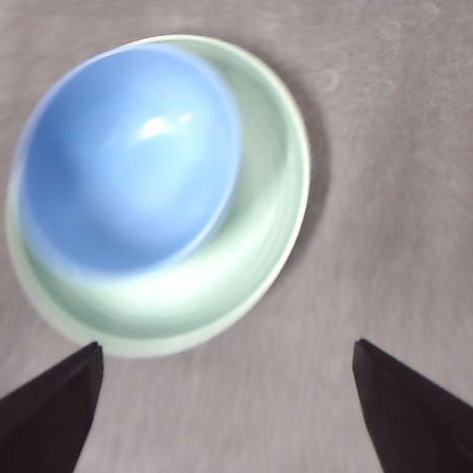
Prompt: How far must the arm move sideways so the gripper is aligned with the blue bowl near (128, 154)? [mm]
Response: Best guess: 70 mm to the left.

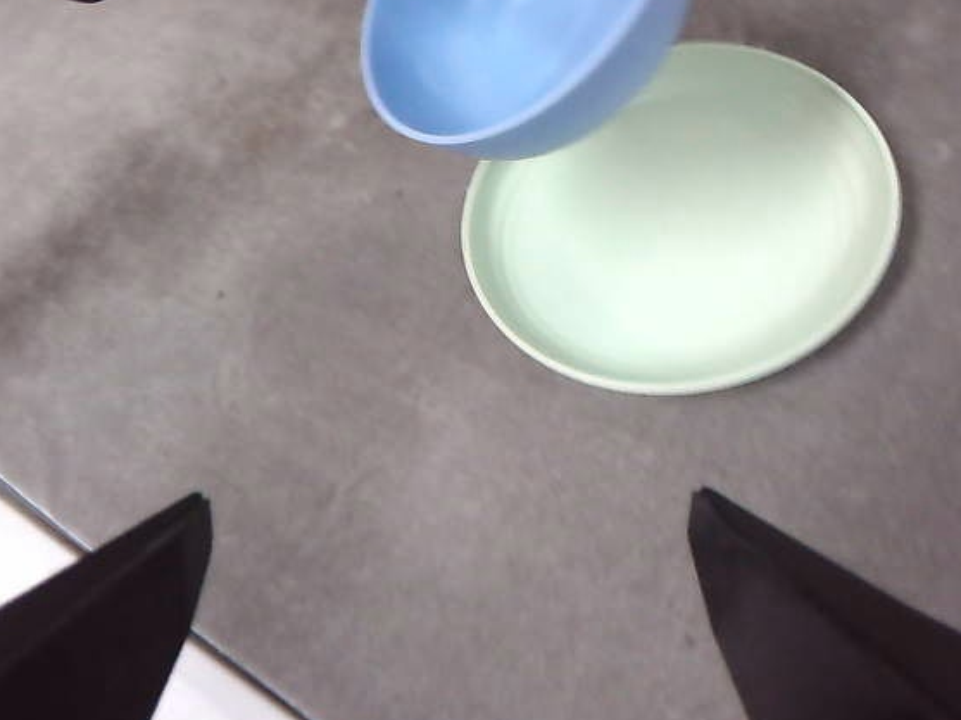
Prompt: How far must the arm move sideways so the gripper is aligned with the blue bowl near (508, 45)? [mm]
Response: Best guess: 25 mm to the right.

